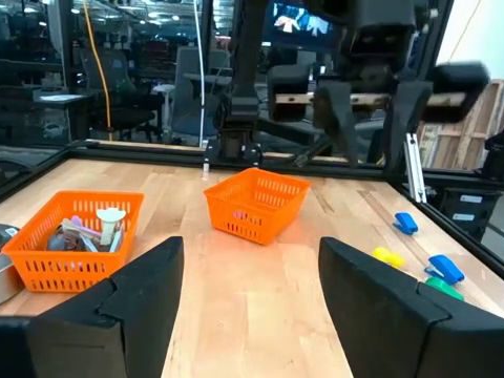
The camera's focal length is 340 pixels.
the small orange basket at (55, 271) distance from lens (centimetres):
33.2
the small orange basket at (55, 271) real width (centimetres):
11.9
